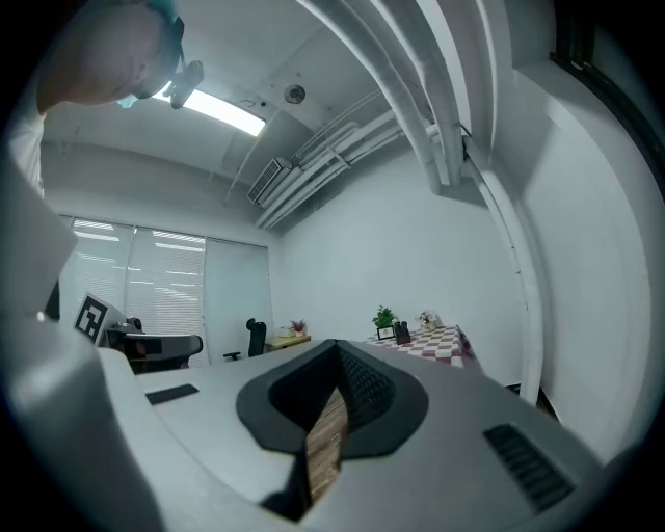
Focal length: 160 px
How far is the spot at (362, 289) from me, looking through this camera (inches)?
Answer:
The depth is 69.2 inches.
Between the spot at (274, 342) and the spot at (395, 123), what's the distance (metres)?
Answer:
It's about 3.029 metres.
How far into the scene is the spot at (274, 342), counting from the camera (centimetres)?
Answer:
Looks like 200.6 centimetres.
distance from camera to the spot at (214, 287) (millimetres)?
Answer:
It's roughly 1925 millimetres from the lens.
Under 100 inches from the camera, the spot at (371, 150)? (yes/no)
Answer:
Yes.
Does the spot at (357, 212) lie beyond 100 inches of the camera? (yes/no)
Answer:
No.
